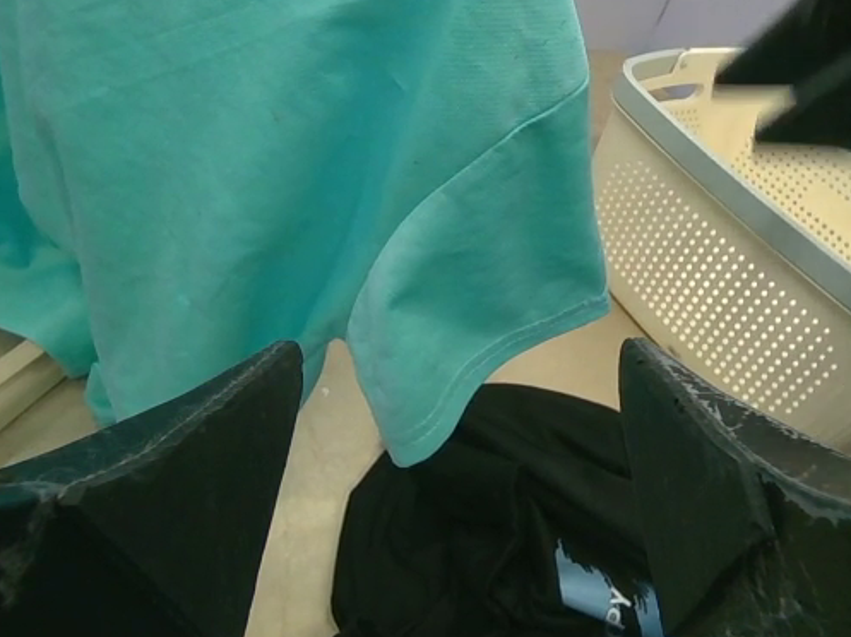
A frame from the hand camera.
### How far ahead, along the approach direction, is the basket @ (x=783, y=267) from the gripper fingers? Round it. Use a full sentence.
The along-axis distance from the fingertips to the basket works out to 24 cm.

### left or right to line up w/ the dark cloth @ (x=451, y=538)? Use a full sentence.
For alignment with the dark cloth @ (x=451, y=538), the direction of travel is left.

### Which direction and how far sideways to align the fingertips with the basket? Round it. Use a full sentence.
Lining my fingers up with the basket takes a sideways move of 22 cm right.

### Forward gap along the tool axis between gripper tips and the dark cloth @ (x=451, y=538)? Round it. Use a full sentence.
In the gripper's forward direction, the gap from the tips to the dark cloth @ (x=451, y=538) measures 6 cm.

